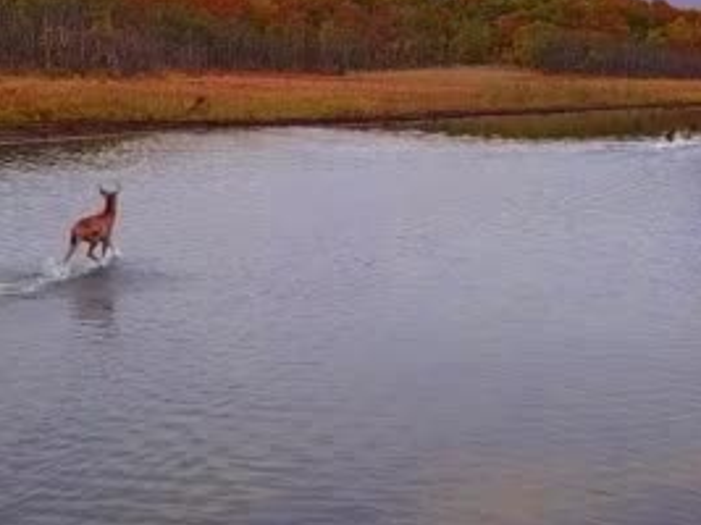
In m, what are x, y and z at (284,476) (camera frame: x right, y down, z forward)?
(-0.74, 2.39, 14.01)

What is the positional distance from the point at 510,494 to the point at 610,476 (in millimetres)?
1387

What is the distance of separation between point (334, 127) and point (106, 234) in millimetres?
40185

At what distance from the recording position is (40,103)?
59338 millimetres

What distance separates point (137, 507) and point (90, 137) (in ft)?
141

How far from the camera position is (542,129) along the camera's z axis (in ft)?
213

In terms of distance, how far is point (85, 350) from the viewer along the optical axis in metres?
18.8

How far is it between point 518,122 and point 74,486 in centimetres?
5867

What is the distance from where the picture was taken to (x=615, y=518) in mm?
13099

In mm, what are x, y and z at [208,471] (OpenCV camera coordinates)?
(-1600, 2349, 14100)

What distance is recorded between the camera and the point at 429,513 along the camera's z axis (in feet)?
43.1

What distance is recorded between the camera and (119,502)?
13.1m

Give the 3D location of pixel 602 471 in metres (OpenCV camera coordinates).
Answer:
(2.90, 2.40, 14.48)

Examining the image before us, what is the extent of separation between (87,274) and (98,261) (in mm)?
831

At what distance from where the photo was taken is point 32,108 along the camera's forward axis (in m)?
58.1

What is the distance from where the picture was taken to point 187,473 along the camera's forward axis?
14.0 meters

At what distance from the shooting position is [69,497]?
13233mm
